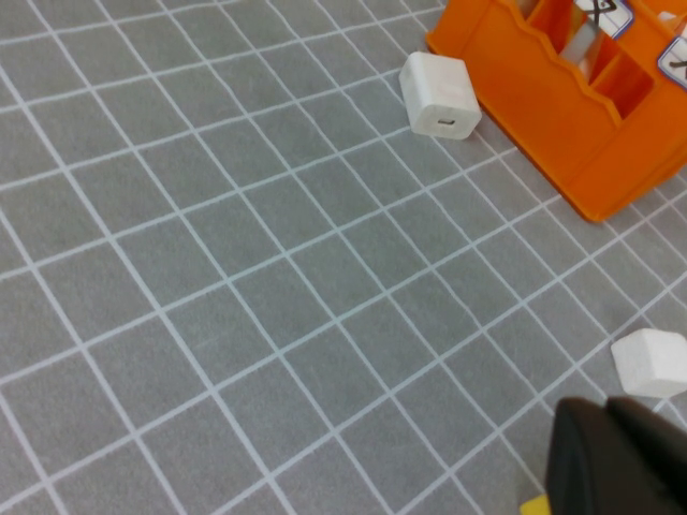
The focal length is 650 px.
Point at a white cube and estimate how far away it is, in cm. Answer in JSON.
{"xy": [654, 362], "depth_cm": 37.9}
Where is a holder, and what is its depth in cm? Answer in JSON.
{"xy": [558, 97], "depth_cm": 45.6}
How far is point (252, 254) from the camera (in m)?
0.36
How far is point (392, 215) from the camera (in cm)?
41.1
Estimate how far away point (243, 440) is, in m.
0.30
